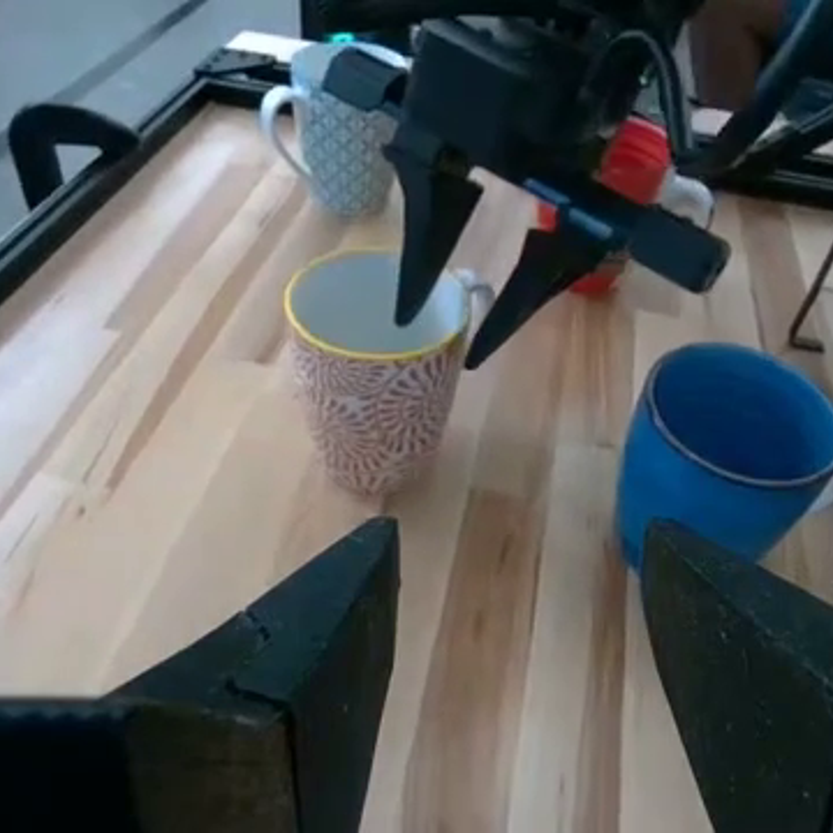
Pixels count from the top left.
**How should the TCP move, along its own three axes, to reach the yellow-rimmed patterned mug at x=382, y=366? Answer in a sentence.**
Shift 0.045 m left, 0.032 m down and 0.215 m forward.

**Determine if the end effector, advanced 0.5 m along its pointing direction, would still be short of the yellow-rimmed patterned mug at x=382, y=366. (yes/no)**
no

